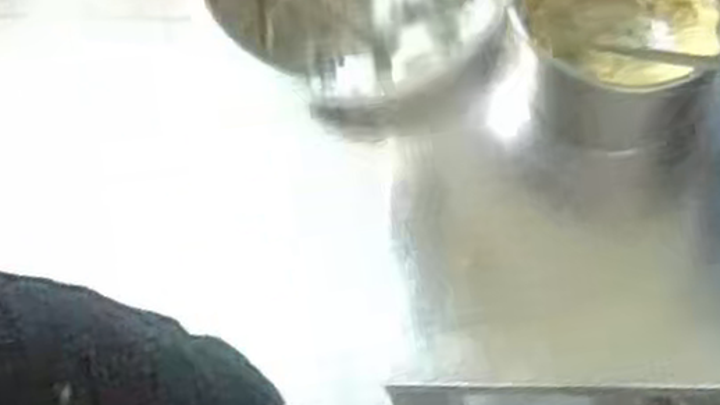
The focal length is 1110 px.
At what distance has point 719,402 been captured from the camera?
0.88 metres

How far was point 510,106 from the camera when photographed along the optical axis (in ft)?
2.42

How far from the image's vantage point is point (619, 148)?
65.5cm

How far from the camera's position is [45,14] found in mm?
1665
